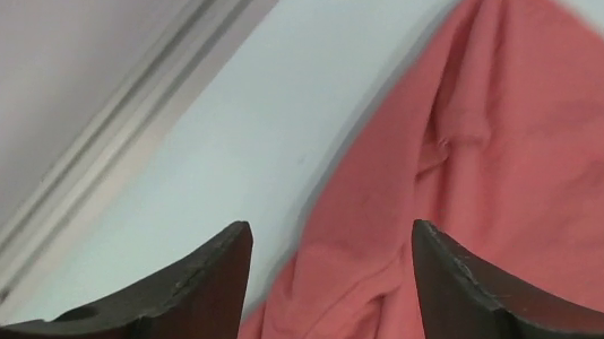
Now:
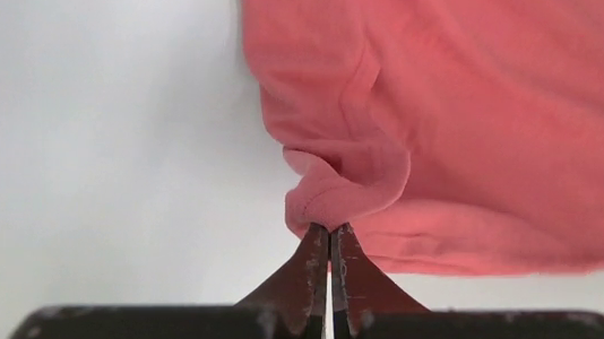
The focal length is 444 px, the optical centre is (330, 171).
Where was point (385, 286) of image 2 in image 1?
on the gripper
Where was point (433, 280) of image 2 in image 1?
out of view
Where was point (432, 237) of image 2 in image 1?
out of view
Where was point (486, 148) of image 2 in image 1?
out of view
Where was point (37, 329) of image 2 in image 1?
on the gripper
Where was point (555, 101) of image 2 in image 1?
out of view
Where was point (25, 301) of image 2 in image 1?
out of view
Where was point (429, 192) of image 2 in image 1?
out of view
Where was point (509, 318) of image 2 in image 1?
on the gripper
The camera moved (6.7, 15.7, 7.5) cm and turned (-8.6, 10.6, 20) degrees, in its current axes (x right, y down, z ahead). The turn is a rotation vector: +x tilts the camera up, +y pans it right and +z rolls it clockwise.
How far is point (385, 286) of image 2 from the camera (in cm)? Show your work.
Match in image 1: it moves with the camera, so can't triangulate
Depth ≈ 9.0 cm
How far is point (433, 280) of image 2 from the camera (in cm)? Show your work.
Match in image 1: out of view, so can't triangulate
Depth ≈ 35.2 cm
